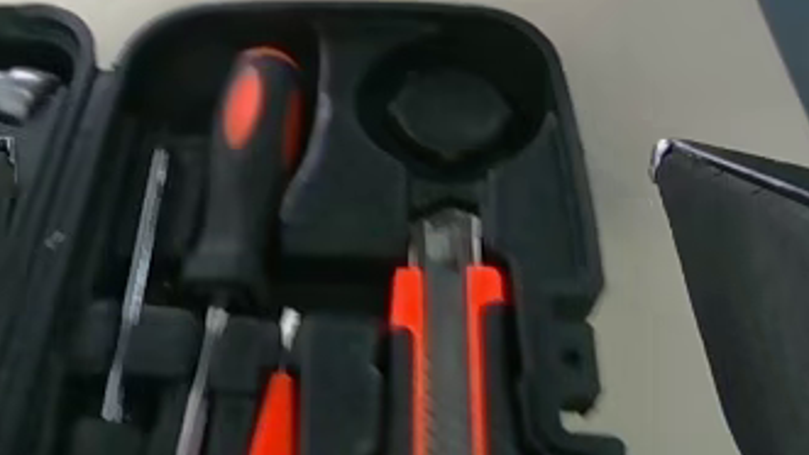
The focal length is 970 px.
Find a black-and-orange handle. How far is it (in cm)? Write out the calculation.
Pixel: (257, 130)
Edges: (208, 165), (287, 182)
Size in the image = √((287 − 208)² + (182 − 165)²) = 81 px
True size ≈ 2.3 cm
Distance from the camera = focal length × true size / size in the image = 970 × 2.3 / 81 = 27.5 cm
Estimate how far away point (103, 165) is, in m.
0.286
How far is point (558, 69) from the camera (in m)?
0.286
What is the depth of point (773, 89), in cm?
30.6
